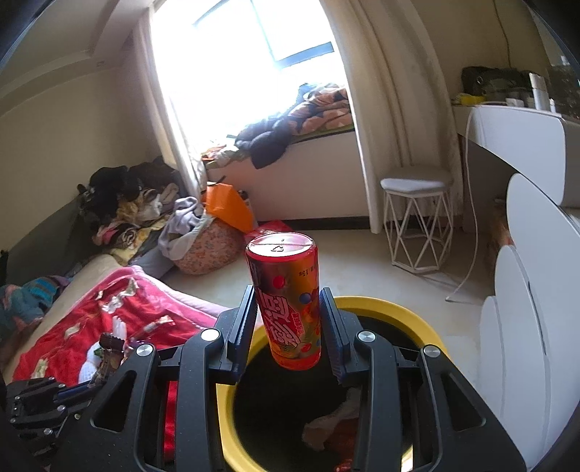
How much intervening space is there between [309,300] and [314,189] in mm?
1433

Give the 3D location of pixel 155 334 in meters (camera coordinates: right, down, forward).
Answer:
(-0.259, 0.186, 0.345)

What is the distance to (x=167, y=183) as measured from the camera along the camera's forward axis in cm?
175.8

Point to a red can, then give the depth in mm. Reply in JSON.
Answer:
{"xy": [286, 298], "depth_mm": 102}

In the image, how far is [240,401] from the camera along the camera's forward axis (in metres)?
0.221

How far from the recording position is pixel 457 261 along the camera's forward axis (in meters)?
0.888

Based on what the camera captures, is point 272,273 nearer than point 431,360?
No

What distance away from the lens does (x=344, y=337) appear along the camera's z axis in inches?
3.14

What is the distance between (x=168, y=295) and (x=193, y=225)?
1.093 m

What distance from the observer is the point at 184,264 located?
151.6 centimetres

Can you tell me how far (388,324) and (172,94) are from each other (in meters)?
2.186

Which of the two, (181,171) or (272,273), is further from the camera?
(181,171)

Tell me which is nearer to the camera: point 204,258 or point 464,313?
point 464,313

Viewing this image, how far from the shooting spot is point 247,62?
1773 millimetres

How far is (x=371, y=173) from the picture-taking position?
0.995 metres

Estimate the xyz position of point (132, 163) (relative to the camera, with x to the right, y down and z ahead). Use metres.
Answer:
(-1.921, -0.911, 2.118)

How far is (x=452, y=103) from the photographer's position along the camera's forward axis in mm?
709

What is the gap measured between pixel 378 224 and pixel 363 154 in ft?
1.216
